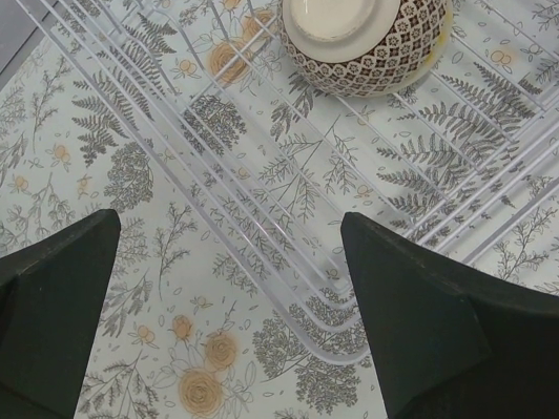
What is the lateral distance, with direction, from the gripper tips to the patterned bowl at (366,4) (centimetres)?
7.8 right
What's the approach distance from the fingertips to the patterned bowl at (366,4) (centimetres)? Number only.
14.5
